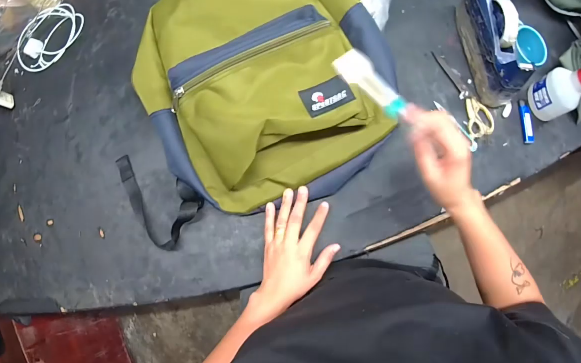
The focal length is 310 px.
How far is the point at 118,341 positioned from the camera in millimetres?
1138

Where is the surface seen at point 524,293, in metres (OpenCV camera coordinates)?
(0.296, 0.150, 0.290)

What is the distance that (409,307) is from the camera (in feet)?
0.79

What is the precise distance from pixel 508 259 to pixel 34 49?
1014mm

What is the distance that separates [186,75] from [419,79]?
14.50 inches

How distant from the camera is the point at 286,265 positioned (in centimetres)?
39.7

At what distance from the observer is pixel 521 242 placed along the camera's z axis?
1217 mm

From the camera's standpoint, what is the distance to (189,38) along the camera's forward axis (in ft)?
1.31

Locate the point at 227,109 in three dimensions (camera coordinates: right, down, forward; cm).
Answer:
(-7.7, -8.7, 36.4)

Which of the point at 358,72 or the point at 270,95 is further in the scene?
the point at 270,95

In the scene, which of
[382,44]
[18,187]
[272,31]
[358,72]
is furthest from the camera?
[18,187]

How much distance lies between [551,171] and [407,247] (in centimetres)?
121.6

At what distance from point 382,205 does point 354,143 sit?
0.11 metres

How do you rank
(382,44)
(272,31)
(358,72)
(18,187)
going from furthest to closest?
(18,187) > (382,44) > (272,31) > (358,72)

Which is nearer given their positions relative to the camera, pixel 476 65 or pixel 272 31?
pixel 272 31

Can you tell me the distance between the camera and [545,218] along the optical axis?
113.9cm

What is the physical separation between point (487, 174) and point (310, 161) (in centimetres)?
30.4

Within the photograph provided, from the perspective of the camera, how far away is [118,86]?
49.1 cm

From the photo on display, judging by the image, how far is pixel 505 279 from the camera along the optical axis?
11.89 inches

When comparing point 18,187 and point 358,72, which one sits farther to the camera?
point 18,187

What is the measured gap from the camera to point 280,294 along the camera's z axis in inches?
15.35

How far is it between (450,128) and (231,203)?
302 millimetres

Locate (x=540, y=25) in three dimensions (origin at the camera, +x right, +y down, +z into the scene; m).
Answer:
(0.562, -0.324, 0.443)
